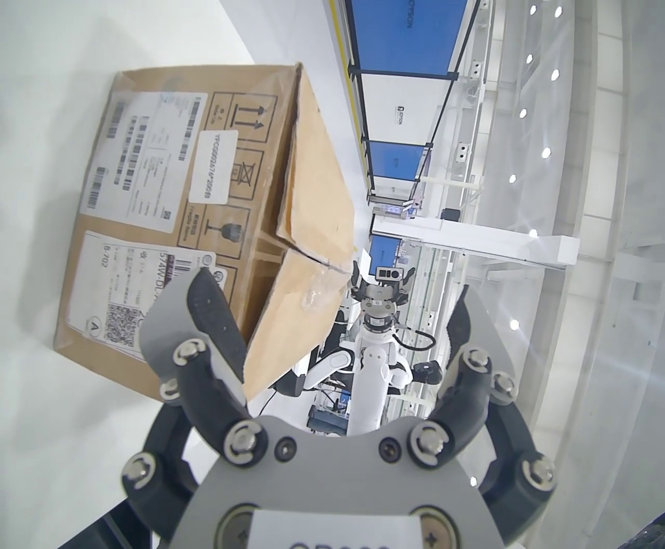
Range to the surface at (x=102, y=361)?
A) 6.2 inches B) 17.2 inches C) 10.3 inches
A
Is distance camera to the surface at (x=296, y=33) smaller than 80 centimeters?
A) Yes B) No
B
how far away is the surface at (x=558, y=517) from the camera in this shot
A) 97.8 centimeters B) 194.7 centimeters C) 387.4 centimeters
C
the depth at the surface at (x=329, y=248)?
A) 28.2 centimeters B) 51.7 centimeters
A
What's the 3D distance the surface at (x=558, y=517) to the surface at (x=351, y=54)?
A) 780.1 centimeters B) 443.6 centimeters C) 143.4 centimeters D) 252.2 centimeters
A
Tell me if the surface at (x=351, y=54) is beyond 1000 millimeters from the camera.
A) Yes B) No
A
